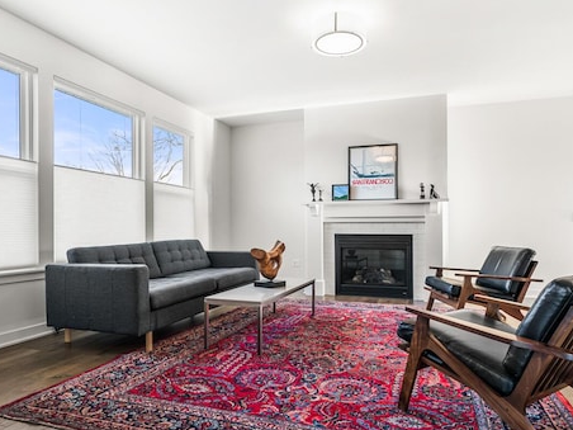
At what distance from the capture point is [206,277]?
3850 mm

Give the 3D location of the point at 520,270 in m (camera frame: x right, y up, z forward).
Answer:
(2.10, -0.50, 3.54)

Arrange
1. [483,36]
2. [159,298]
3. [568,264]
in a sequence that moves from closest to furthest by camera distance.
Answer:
[159,298]
[483,36]
[568,264]

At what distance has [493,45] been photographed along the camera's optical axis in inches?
151

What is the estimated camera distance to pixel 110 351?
117 inches

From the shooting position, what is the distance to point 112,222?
4.31m

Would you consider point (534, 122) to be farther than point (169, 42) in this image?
Yes

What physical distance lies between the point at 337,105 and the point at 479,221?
2569mm

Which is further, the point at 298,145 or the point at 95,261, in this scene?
the point at 298,145

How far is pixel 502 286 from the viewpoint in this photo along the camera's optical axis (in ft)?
11.8

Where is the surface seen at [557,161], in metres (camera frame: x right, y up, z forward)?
(3.60, 0.70, 5.31)

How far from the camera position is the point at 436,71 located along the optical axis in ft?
14.7

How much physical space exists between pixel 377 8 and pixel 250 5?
3.26ft

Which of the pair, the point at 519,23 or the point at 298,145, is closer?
the point at 519,23

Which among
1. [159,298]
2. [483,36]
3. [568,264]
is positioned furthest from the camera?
[568,264]

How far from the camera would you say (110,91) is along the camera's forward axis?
4338 millimetres

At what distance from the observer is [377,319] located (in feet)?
13.0

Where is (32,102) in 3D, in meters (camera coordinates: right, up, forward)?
(-2.21, 0.98, 3.51)

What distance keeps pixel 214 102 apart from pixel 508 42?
353 cm

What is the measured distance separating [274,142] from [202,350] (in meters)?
4.19

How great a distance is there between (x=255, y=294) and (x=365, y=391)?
1213 millimetres

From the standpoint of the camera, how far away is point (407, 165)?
5318 millimetres

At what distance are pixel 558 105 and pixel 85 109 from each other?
5.81 metres
